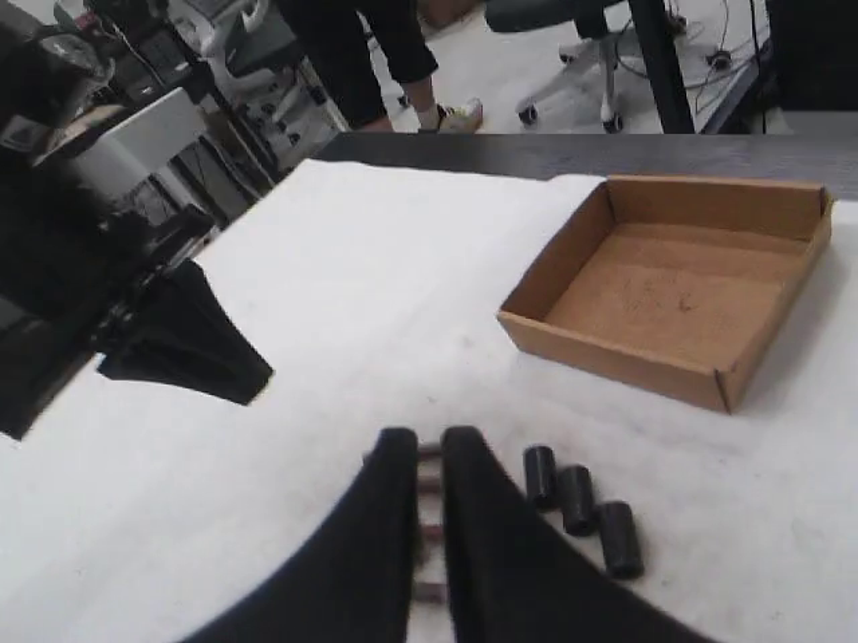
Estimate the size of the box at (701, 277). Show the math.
Actual size ≈ 16.5 cm
Endpoints: (557, 233), (790, 305)
Apparent size = √((790 − 557)² + (305 − 233)²) = 244 px
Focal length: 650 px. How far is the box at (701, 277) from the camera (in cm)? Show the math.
Depth = focal length × actual size / apparent size = 650 × 16.5 / 244 = 44.0 cm
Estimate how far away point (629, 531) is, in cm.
32.7
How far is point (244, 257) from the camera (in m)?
0.776
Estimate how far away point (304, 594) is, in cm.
6.8
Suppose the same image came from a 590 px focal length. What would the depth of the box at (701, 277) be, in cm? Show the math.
Depth = focal length × actual size / apparent size = 590 × 16.5 / 244 = 39.9 cm
